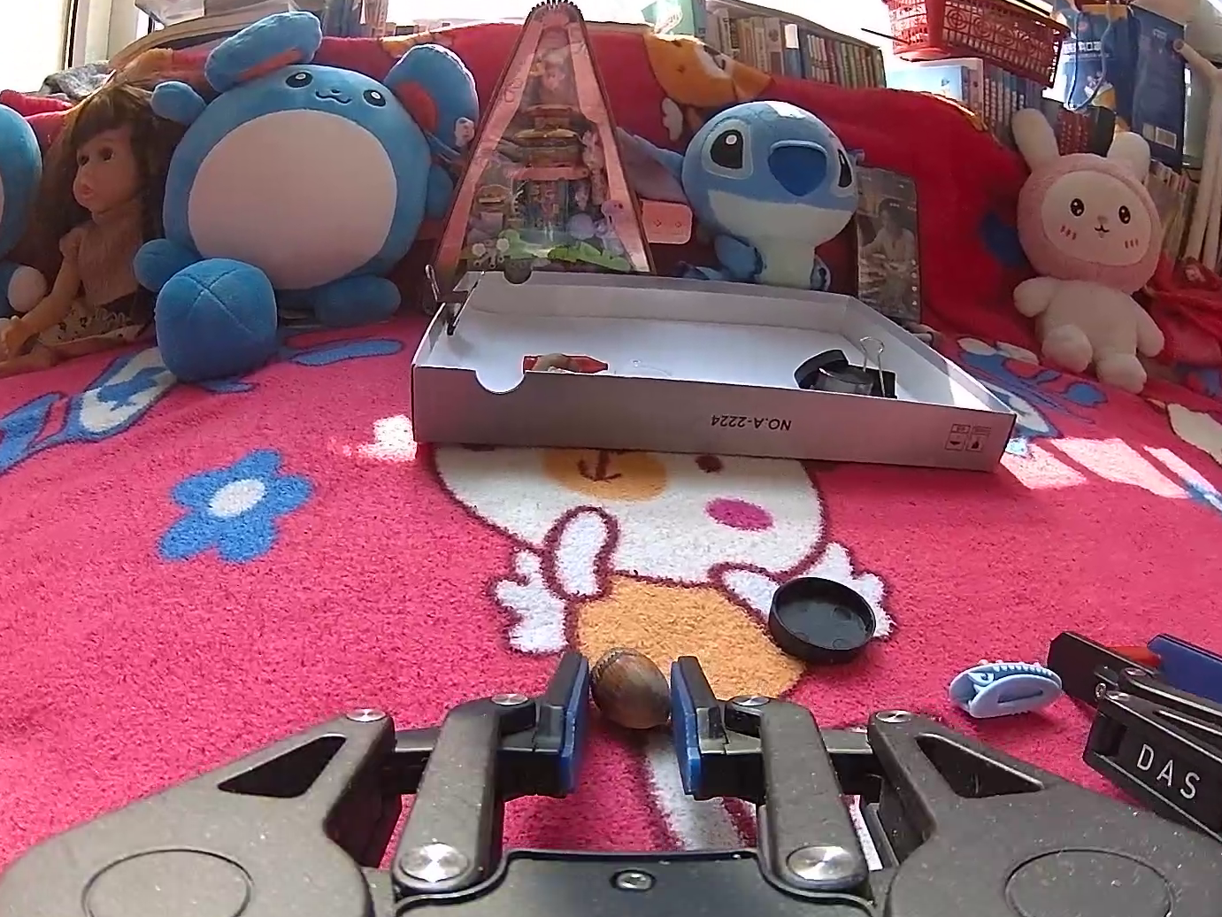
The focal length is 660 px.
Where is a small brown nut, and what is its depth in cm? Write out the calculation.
Pixel: (629, 699)
Edge pixels: (630, 650), (630, 729)
Apparent span = 729 - 650 = 79 px
True span ~ 2.0 cm
Depth = focal length * true span / apparent span = 660 * 2.0 / 79 = 16.7 cm
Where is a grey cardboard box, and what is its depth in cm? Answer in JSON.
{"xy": [709, 422], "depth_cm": 28.8}
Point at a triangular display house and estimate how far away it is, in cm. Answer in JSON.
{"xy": [549, 157], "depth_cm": 43.8}
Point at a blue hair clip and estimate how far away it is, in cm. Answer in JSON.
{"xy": [1005, 690], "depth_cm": 16.9}
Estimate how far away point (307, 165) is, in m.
0.354
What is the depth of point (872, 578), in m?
0.229
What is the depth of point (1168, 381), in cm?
53.3
